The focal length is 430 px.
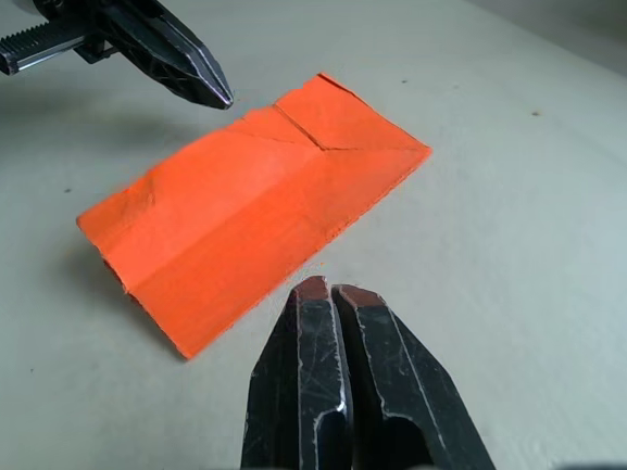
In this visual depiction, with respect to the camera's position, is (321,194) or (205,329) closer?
(205,329)

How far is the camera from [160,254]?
17.8 cm

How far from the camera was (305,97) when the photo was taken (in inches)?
9.57

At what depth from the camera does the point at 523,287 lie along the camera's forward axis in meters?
0.16

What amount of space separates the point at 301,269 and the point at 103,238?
8.1cm

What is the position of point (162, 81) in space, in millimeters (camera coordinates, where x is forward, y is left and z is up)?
(215, 76, 77)

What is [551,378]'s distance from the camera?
0.455 ft

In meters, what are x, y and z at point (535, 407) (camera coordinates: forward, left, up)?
(0.133, -0.069, -0.054)

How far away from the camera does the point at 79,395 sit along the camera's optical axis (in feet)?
0.48

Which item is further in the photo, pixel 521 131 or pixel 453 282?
pixel 521 131

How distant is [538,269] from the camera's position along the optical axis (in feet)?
0.54

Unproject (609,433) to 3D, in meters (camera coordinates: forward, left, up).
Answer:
(0.127, -0.088, -0.059)

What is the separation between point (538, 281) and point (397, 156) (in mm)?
89

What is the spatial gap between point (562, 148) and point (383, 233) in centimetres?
10.3

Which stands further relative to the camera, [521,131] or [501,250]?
[521,131]

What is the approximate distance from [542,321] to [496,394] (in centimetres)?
3.4

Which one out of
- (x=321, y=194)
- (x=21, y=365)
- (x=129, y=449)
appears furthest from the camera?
(x=321, y=194)

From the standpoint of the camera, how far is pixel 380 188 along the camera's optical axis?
0.20 meters

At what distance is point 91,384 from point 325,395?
0.411ft

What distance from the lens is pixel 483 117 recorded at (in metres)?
0.23

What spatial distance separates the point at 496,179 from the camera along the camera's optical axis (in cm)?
19.9

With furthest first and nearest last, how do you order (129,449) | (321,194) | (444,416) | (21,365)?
(321,194) → (21,365) → (129,449) → (444,416)

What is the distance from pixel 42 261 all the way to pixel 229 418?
4.70 inches
